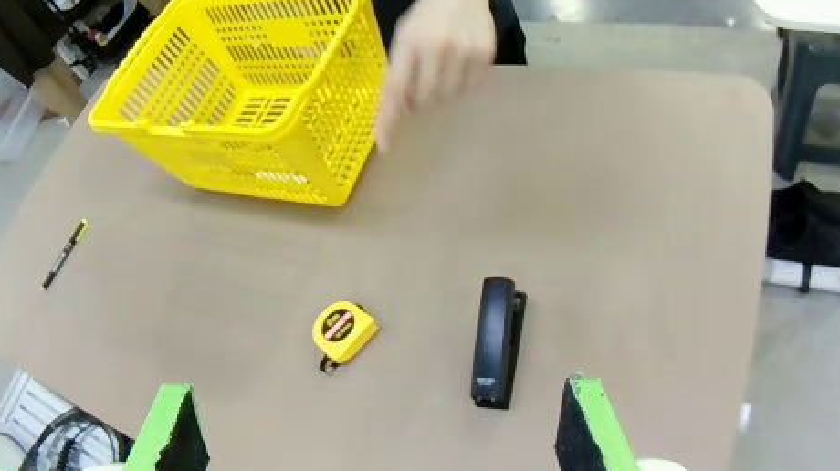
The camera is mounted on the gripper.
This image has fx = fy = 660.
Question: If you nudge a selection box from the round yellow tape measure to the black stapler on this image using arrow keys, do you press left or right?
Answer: right

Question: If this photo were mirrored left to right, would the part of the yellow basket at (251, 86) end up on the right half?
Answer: yes

